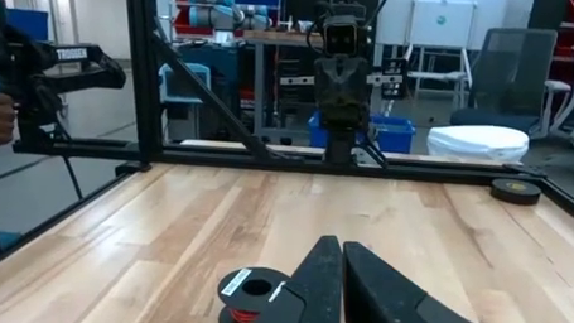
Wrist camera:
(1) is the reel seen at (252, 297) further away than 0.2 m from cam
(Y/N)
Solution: Y.
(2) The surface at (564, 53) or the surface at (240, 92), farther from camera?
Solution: Probably the surface at (564, 53).
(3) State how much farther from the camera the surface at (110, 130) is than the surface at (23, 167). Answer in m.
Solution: Depth difference is 0.54 m.
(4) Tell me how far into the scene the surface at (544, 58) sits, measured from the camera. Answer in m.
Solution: Estimated at 2.69 m.
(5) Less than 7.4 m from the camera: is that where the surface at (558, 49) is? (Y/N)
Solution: Y.
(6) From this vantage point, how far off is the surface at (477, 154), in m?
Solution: About 1.72 m from the camera.
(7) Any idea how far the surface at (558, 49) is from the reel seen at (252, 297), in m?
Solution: About 4.33 m, straight-line.
